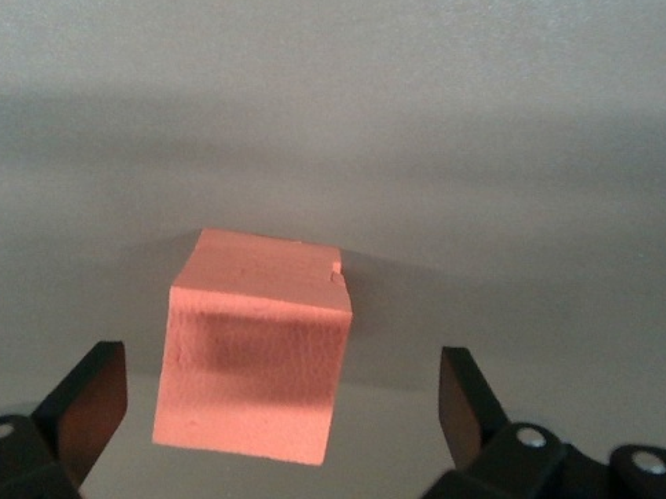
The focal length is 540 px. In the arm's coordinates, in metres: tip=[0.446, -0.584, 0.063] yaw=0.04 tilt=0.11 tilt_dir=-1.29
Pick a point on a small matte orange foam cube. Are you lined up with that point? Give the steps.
Small matte orange foam cube: pixel (259, 305)
Going straight down, the gripper lands at: (283, 371)
Error right in the picture: about -0.007 m
Error up in the picture: about 0.021 m
Picture right, in the arm's axes = (cos(yaw), sin(yaw)) = (cos(0.04), sin(0.04)) = (0.999, 0.040)
Picture up, in the arm's axes = (-sin(yaw), cos(yaw)) = (-0.040, 0.999)
Move = error right * picture right + error up * picture up = -0.007 * (0.999, 0.040) + 0.021 * (-0.040, 0.999) = (-0.008, 0.021) m
New position = tip + move = (0.446, -0.584) + (-0.008, 0.021) = (0.438, -0.563) m
Length of the move = sqrt((-0.008)^2 + 0.021^2) = 0.022 m
Lined up (within 0.02 m)? 0.022 >= 0.02, so no
